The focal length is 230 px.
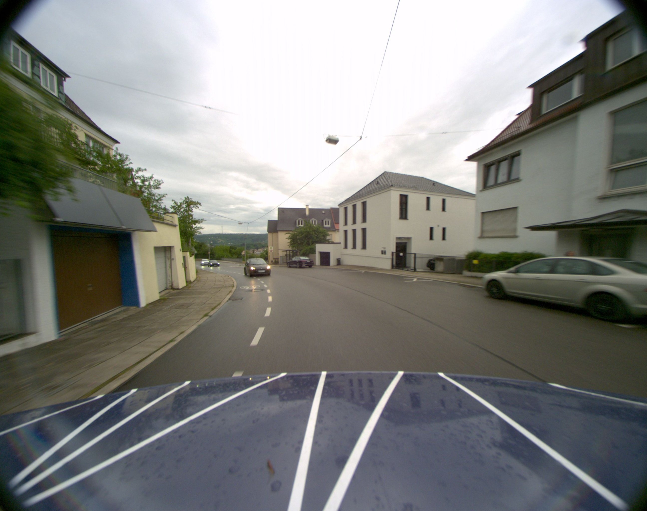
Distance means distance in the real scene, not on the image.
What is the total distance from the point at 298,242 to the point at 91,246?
112 feet

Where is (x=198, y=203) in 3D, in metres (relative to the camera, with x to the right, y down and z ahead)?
(-9.64, -4.16, 17.37)

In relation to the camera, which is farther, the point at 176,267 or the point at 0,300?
the point at 176,267

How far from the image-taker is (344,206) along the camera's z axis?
28910 mm

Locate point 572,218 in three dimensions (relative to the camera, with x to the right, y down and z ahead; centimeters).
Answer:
(1059, -167, 971)

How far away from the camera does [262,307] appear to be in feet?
25.1

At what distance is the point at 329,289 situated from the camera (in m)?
10.6

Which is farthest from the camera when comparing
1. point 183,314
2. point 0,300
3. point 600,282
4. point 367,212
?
point 367,212

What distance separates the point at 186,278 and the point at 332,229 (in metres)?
35.4

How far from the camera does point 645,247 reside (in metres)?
7.30

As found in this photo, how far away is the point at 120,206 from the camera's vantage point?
247 inches

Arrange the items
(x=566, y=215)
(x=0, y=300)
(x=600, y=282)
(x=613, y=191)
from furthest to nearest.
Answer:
1. (x=566, y=215)
2. (x=613, y=191)
3. (x=600, y=282)
4. (x=0, y=300)

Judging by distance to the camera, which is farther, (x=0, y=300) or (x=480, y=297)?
(x=480, y=297)

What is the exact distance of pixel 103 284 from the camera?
629 centimetres

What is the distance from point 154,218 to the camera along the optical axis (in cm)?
1081

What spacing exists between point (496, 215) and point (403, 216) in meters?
8.49

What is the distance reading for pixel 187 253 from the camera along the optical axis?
42.1 ft

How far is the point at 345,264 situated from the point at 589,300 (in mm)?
24212

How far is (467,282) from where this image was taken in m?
12.4

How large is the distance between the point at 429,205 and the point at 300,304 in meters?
19.7

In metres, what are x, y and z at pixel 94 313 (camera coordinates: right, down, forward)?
(-6.01, 1.44, 5.93)

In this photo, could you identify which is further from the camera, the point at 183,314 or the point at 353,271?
the point at 353,271

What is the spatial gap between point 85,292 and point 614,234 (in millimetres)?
16313
